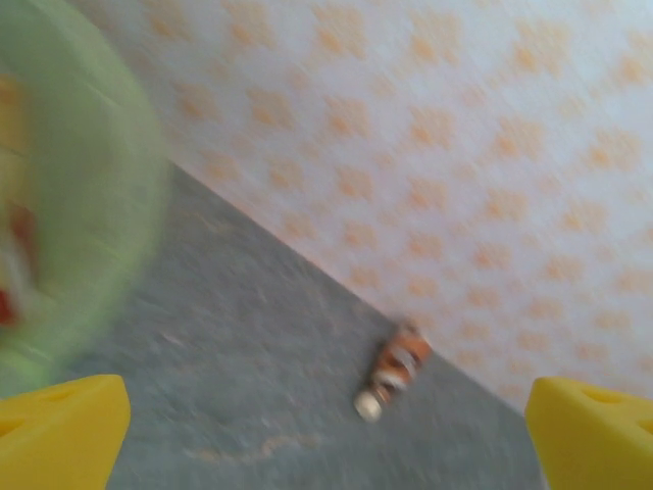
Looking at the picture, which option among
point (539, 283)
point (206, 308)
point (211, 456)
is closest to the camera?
point (211, 456)

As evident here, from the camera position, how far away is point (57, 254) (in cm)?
18.0

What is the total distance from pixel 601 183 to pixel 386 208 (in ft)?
0.814

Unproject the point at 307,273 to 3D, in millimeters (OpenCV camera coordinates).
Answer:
(-22, 43, 634)

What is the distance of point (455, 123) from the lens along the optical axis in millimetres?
436

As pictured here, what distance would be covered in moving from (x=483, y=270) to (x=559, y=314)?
155 mm

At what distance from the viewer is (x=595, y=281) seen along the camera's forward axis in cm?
55.2

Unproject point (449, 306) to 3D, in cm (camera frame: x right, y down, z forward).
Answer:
(21.2, 10.1, 66.4)

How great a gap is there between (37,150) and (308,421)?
0.443 m

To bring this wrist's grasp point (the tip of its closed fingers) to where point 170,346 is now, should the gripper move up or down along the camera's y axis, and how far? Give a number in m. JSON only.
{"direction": "down", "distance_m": 0.079}

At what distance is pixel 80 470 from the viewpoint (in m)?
0.077

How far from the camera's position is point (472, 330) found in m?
0.696

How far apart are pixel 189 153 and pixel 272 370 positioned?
1.032 feet

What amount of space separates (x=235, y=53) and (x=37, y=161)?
0.288 meters

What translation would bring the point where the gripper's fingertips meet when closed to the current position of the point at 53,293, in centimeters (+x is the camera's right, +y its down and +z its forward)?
(-11.0, -1.5, 6.7)

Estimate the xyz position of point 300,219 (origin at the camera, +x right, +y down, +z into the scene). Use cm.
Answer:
(-3.1, -3.9, 59.8)

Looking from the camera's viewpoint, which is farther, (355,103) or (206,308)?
(206,308)

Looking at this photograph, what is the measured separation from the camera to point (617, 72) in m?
0.366

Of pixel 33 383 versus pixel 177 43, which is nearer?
pixel 33 383

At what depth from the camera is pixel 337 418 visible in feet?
1.828

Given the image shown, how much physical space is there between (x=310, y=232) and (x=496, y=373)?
0.479m

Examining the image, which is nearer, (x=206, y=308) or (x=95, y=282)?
(x=95, y=282)

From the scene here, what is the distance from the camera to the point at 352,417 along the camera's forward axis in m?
0.575

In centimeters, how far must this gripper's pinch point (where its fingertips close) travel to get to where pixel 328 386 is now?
50.3

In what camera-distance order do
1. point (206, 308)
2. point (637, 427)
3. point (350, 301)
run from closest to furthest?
point (637, 427), point (206, 308), point (350, 301)

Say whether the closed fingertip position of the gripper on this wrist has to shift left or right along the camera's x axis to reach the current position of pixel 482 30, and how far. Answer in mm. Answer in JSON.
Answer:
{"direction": "right", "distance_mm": 147}

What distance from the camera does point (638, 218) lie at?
1.536 feet
